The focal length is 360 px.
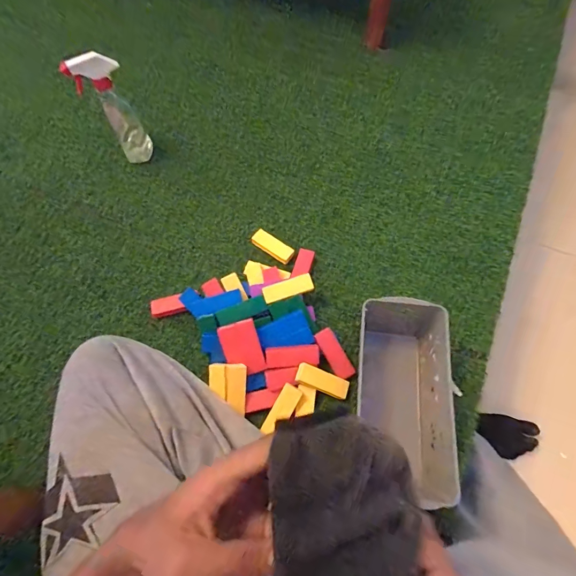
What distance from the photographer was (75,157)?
85.9cm

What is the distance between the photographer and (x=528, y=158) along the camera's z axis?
0.799 metres

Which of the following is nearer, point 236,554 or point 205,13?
point 236,554

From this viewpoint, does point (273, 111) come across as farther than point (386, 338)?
Yes

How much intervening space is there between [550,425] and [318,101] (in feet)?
3.158

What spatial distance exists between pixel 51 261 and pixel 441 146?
0.871 meters

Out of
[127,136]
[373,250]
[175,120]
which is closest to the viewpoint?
[373,250]

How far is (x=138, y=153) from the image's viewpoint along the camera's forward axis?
832 mm

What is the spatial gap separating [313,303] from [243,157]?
39.8 centimetres

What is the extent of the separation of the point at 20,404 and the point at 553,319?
1.206m

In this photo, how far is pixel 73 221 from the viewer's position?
76.4cm

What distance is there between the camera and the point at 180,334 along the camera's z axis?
0.657m

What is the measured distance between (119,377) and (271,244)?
1.201 feet

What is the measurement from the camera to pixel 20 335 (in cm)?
65.9

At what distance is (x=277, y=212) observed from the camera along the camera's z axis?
0.764 metres

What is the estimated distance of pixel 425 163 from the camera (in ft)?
2.624

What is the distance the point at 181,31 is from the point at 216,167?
0.563 meters

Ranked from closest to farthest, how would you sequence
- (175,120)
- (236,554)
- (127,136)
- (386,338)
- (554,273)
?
(236,554), (386,338), (127,136), (175,120), (554,273)

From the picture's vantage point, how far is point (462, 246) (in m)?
0.705

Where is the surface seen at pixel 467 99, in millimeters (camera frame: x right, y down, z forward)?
(428, -449, 858)

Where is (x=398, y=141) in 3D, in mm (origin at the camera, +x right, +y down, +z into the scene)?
(257, -341, 837)

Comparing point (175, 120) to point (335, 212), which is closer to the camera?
point (335, 212)

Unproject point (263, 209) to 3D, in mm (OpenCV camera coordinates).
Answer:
(-53, -168, 769)
